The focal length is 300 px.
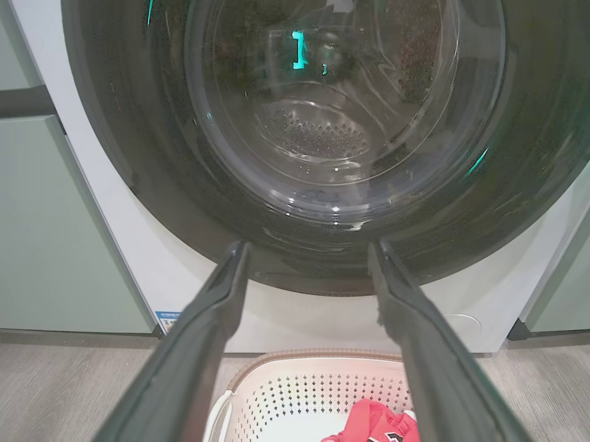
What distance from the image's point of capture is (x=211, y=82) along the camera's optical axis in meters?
0.321

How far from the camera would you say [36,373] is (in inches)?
24.80

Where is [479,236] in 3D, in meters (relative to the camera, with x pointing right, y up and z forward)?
(0.206, -0.018, 0.324)

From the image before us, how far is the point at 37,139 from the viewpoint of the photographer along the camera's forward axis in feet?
1.158

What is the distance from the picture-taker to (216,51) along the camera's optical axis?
0.303m

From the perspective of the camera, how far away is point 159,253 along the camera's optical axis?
441 millimetres

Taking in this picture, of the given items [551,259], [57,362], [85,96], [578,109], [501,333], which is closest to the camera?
[578,109]

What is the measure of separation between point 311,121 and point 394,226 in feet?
0.512

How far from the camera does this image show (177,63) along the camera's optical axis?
0.298 metres

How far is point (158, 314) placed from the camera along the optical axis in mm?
527

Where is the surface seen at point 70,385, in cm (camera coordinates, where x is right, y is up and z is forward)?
(-43.0, -31.7, 60.2)

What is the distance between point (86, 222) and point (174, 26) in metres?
0.285

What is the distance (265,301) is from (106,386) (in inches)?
14.88

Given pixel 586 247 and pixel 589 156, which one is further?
pixel 586 247

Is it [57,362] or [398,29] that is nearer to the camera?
[398,29]

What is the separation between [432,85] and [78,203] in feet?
1.467

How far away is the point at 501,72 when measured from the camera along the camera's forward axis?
0.828ft

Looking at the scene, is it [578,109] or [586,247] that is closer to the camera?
[578,109]

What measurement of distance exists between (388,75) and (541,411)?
592mm

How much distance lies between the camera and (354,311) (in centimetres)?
48.5

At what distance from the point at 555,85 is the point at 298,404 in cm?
52.8

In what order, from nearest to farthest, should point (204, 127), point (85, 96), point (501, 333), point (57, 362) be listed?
1. point (85, 96)
2. point (204, 127)
3. point (501, 333)
4. point (57, 362)

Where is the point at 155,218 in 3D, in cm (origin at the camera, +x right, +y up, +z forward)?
(-16.3, 0.3, 36.8)
